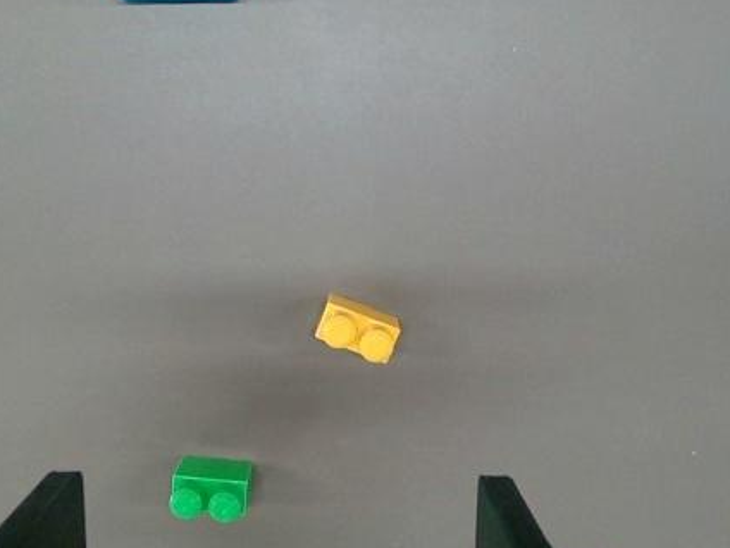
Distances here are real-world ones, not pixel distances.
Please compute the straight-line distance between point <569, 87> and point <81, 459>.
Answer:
~52.3 centimeters
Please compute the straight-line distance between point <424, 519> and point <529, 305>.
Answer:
~21.2 centimeters
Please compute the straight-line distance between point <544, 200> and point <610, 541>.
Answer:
~31.4 centimeters
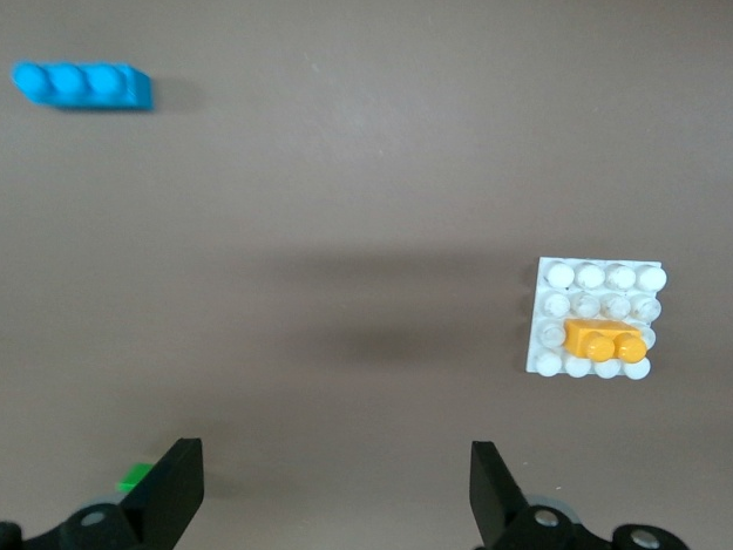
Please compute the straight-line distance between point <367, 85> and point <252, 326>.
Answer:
~27.2 centimeters
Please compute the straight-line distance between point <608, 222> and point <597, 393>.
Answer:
~19.2 centimeters
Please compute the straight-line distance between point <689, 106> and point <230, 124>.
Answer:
~45.0 centimeters
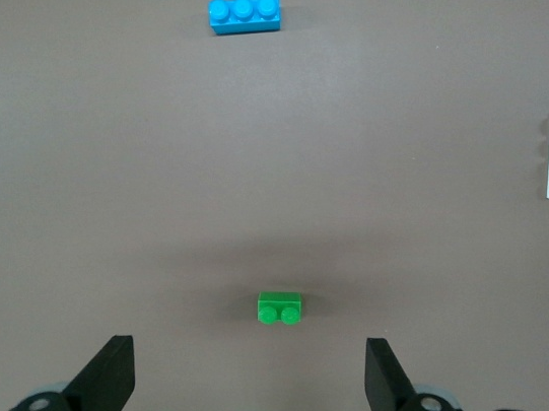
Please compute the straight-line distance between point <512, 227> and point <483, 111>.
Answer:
~18.3 centimeters
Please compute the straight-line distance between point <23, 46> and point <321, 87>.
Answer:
~43.3 centimeters
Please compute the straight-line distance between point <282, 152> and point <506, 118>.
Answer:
~33.3 centimeters
